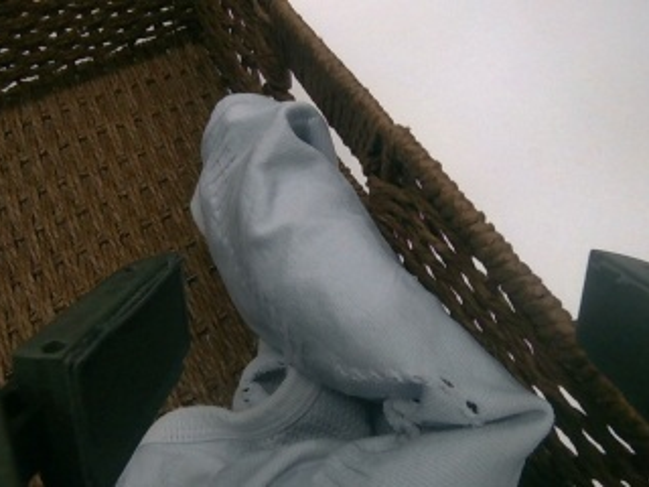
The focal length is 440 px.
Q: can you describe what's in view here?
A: a crumpled pale blue piece of fabric with a few small holes in it is bunched up against the side of a brown woven basket. two dark gripper fingers show at the left and right edges. outside the basket there's a plain whitish surface.
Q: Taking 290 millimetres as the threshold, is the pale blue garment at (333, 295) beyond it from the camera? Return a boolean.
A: false
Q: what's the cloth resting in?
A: it's in a brown woven wicker-style basket.
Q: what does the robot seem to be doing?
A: picking up or placing laundry in a basket
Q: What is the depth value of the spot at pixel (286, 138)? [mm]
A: 159 millimetres
